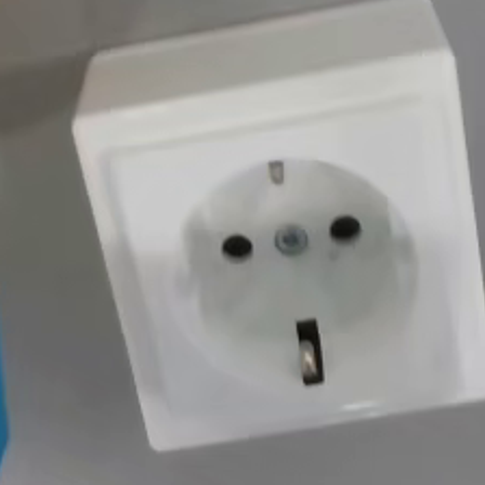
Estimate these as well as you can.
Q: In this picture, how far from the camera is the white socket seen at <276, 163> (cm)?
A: 21.1cm.
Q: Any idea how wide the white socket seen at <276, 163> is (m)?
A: 0.060m.
